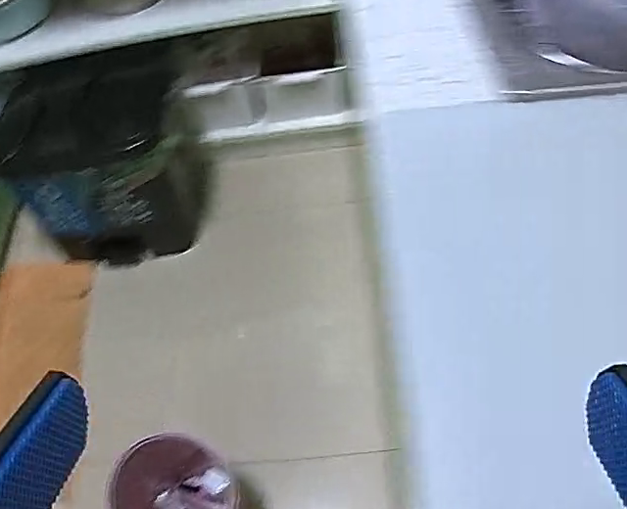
Prompt: what's the gap in depth from the white counter at [578, 279] to the small purple bin at [176, 499]
Report lengths in cm.
Response: The depth of the small purple bin at [176, 499] exceeds that of the white counter at [578, 279] by 71.0 centimetres.

Prompt: Find the distance between the spot at [519, 311] and the camera. Report lengths in cm.
Response: From the lens, the spot at [519, 311] is about 28.8 centimetres away.

Prompt: Quick one: depth of the black-lined basket at [108, 152] in cm?
Response: From the viewpoint of this photo, the black-lined basket at [108, 152] is 108.0 centimetres away.

Prompt: What's the camera's distance to the spot at [610, 338] in cm?
Response: Measured from the camera, the spot at [610, 338] is 27.2 centimetres away.

Prompt: If you stretched a string from the black-lined basket at [108, 152] straight to the white counter at [578, 279], how long would it be in cm?
Response: The vector from the black-lined basket at [108, 152] to the white counter at [578, 279] has a length of 96.8 centimetres.

